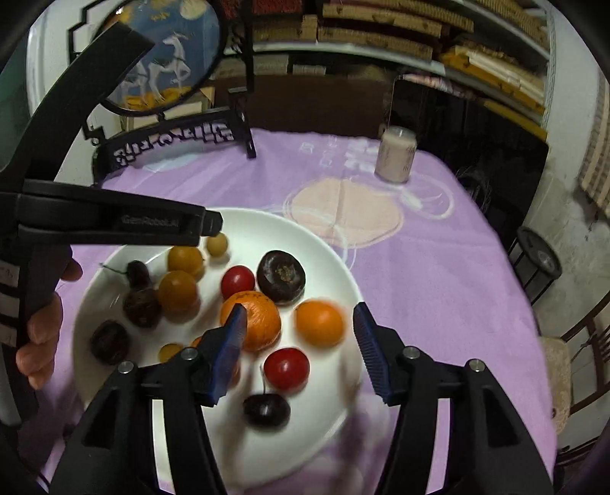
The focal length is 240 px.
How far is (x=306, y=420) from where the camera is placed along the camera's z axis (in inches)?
4.70

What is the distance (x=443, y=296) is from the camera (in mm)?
204

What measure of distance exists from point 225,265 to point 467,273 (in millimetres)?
269

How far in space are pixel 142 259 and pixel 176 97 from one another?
1.169 feet

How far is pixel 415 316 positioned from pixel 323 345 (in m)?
0.096

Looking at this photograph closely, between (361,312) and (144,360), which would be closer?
(361,312)

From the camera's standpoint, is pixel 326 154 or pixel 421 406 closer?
pixel 421 406

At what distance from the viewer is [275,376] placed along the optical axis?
0.132 meters

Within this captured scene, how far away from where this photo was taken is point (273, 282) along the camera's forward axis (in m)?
0.181

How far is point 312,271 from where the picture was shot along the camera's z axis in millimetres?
206

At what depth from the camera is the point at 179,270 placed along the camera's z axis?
0.582 ft

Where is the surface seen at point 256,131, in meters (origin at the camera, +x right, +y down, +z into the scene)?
(-0.116, -0.296, 0.535)

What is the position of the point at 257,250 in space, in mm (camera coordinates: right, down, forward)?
(-45, 2, 233)

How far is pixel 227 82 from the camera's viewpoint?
88.8 cm

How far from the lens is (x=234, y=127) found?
447 millimetres

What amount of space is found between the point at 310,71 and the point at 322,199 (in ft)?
3.110

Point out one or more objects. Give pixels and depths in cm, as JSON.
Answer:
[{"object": "dark cherry", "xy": [266, 410], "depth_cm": 11.3}]
